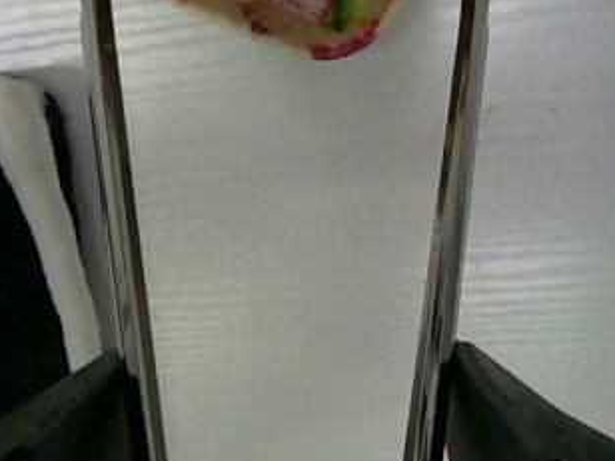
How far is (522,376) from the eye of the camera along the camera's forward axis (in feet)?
0.842

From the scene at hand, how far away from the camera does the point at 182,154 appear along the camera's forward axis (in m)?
0.246

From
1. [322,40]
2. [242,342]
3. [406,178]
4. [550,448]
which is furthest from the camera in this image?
[242,342]

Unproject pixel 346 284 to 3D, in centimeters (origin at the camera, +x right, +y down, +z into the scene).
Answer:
(1.3, 1.7, 25.3)

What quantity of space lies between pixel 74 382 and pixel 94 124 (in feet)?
0.457

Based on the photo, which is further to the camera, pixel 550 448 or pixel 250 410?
pixel 250 410

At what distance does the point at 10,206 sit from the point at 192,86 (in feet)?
0.212

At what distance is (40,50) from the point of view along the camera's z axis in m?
0.241

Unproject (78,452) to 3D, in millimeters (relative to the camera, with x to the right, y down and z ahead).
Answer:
(-31, 30, 106)

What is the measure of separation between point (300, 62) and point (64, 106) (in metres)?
0.074

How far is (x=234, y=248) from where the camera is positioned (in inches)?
9.97

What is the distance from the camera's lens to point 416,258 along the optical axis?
0.248m

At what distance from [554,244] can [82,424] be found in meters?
0.174

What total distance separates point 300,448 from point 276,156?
0.102 meters

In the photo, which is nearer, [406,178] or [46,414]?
[46,414]

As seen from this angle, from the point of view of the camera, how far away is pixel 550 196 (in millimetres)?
239

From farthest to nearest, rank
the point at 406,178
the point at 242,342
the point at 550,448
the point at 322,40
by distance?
the point at 242,342, the point at 406,178, the point at 322,40, the point at 550,448

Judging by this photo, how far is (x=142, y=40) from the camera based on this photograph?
23.7cm

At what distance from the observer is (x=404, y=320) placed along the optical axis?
25.5 cm

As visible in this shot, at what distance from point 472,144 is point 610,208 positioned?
0.153 ft

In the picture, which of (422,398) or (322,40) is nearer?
(322,40)

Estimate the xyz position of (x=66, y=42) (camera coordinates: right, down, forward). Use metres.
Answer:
(-0.072, -0.056, 0.240)

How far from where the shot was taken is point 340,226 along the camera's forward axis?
248 mm
